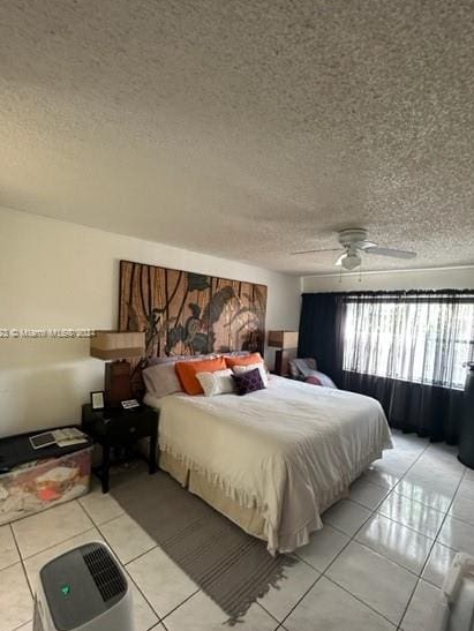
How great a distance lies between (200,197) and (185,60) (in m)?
1.02

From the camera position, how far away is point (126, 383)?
112 inches

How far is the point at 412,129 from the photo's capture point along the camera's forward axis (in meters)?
1.15

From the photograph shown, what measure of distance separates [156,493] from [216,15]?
285cm

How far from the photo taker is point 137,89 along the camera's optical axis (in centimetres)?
103

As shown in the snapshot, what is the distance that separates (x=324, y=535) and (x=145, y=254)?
299 centimetres

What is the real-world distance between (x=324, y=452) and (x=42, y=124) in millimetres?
2468

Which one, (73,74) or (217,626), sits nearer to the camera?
(73,74)

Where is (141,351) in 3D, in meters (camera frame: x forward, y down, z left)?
(2.80, 0.36, 0.93)

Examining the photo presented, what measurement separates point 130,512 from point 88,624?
1.47 meters

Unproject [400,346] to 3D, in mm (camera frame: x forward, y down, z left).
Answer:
(4047, 459, -2322)

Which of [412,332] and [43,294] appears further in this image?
[412,332]

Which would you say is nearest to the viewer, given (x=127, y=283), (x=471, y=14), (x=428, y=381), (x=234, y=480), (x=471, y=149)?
(x=471, y=14)

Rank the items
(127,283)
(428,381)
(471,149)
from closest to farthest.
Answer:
(471,149) < (127,283) < (428,381)

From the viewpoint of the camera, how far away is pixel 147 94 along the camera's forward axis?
105 centimetres

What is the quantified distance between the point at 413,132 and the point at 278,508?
80.0 inches

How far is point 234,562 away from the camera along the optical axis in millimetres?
1728

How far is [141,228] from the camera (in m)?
2.72

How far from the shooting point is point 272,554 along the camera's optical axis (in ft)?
5.76

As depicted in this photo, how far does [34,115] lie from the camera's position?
121cm

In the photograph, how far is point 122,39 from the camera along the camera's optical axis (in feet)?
2.79

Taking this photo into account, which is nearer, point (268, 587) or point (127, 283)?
point (268, 587)

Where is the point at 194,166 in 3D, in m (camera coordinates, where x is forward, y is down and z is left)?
(1.53, -0.75, 0.22)
